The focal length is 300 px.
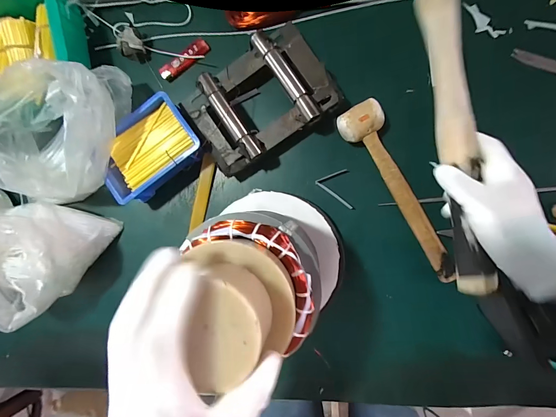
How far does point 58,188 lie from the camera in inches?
16.63

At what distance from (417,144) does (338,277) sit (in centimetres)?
22.0

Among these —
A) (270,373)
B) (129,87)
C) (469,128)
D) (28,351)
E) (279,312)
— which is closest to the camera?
(270,373)

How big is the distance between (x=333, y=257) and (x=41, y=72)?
0.439 meters

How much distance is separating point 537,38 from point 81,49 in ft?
2.188

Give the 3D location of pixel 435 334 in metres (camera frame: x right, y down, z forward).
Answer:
(0.216, 0.172, 0.408)

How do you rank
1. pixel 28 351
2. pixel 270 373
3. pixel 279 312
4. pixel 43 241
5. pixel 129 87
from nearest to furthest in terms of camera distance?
pixel 270 373
pixel 279 312
pixel 43 241
pixel 129 87
pixel 28 351

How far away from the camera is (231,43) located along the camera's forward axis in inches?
17.99

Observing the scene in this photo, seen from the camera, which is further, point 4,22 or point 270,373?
point 4,22

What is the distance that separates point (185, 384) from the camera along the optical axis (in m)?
0.182

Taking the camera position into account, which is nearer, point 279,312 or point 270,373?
point 270,373

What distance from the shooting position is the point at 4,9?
0.432 metres

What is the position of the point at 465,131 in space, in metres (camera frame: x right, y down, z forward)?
(0.196, -0.080, 0.311)

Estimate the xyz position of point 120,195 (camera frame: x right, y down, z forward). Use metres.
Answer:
(-0.225, -0.018, 0.427)

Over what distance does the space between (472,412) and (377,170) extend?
4.311 feet

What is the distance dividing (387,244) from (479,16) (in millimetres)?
345

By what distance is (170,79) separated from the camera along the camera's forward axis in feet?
1.535

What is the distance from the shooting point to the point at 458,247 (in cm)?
32.6

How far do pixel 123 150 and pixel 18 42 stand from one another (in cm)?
21.9

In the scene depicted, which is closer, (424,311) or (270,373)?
(270,373)

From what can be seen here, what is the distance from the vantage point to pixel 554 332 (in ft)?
0.852

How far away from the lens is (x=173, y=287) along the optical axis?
18.1cm

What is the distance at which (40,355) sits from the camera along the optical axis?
0.566 metres
